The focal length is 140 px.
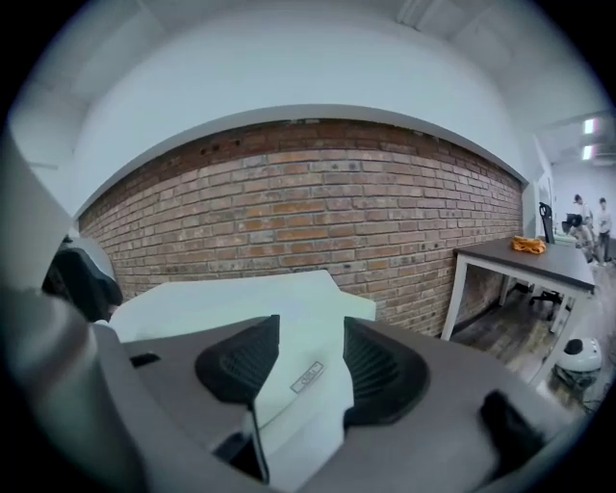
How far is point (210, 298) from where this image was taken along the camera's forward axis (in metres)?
0.407

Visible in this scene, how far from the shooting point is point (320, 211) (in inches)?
25.42

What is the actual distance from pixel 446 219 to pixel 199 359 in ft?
3.612

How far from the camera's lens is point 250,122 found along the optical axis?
0.509 meters

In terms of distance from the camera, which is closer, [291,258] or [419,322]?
[291,258]

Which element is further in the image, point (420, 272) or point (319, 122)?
point (420, 272)

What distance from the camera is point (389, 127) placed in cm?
59.5

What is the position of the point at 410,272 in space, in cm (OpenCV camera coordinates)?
(55.9, 14.9, 71.9)

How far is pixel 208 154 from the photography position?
22.44 inches

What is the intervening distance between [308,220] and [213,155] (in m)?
0.588

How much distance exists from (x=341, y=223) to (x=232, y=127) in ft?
2.252

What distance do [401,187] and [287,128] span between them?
0.640 m

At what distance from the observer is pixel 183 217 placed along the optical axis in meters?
0.606

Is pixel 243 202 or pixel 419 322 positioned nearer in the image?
pixel 243 202

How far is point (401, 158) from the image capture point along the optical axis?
62.6cm

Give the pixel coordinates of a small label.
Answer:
(306, 376)

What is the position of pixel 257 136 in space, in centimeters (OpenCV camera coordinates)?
(-25.8, -52.3, 57.5)

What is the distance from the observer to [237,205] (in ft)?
2.031
